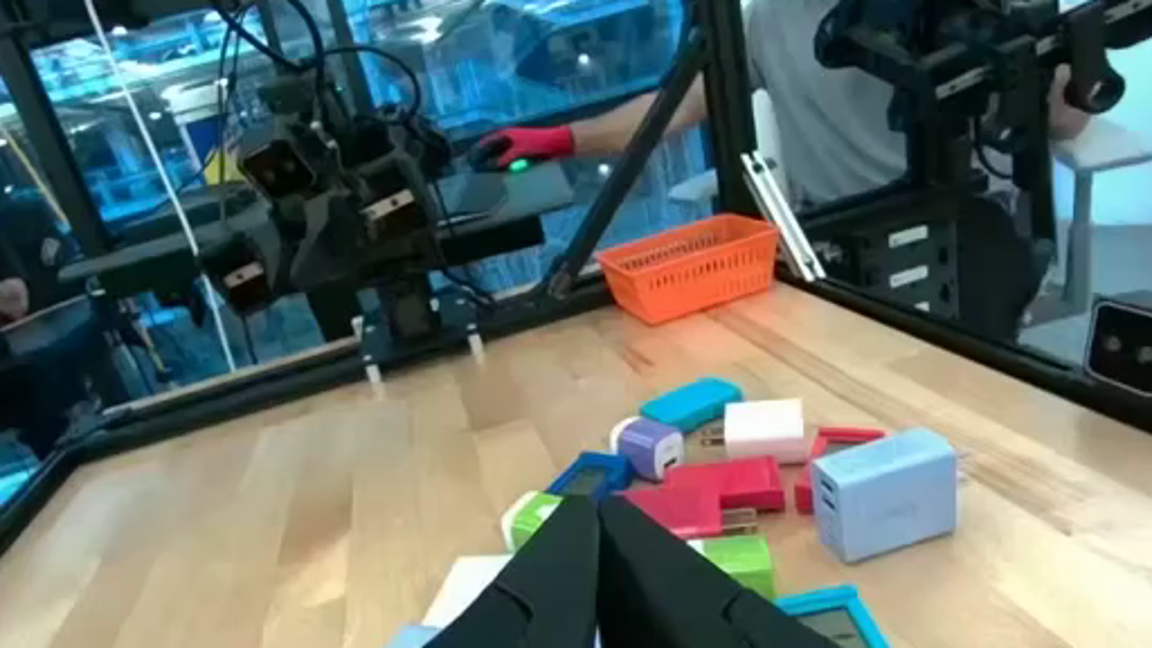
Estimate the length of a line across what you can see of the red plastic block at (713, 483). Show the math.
Physical span ~ 6.0 cm
Opposite edges: (667, 483), (779, 483)
Span in pixels = 779 - 667 = 112 px
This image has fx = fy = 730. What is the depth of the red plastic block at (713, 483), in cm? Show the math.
Depth = focal length * physical span / span in pixels = 730 * 6.0 / 112 = 39.1 cm
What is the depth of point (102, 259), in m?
1.109
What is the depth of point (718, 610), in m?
0.069
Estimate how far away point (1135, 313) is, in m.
0.384
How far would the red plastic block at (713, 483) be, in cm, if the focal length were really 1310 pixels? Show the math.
Depth = focal length * physical span / span in pixels = 1310 * 6.0 / 112 = 70.2 cm
